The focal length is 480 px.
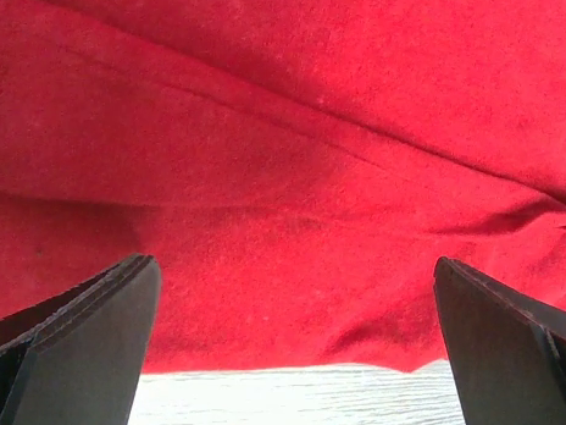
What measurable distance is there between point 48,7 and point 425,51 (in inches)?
5.27

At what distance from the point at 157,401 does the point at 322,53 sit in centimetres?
14.6

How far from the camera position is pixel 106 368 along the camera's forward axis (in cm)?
11.1

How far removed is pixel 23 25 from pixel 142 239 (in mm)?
70

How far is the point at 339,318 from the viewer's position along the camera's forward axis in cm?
21.8

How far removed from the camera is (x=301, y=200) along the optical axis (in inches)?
7.18

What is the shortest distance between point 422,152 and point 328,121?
0.173ft

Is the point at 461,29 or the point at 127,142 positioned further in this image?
the point at 461,29

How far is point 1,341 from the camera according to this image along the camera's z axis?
0.268 ft

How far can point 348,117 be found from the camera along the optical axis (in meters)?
0.183

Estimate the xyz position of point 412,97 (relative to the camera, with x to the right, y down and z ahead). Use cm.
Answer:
(5.3, -4.7, 19.3)

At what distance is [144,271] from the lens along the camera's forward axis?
0.136 metres

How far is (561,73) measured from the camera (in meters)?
0.235

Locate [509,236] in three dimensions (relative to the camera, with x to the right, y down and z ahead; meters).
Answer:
(0.119, 0.012, 0.245)

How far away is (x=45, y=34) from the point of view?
125 millimetres

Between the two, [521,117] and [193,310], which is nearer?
[193,310]

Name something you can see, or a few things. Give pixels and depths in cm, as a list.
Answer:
- hem (281, 357): 20.8 cm

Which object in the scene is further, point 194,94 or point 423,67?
point 423,67
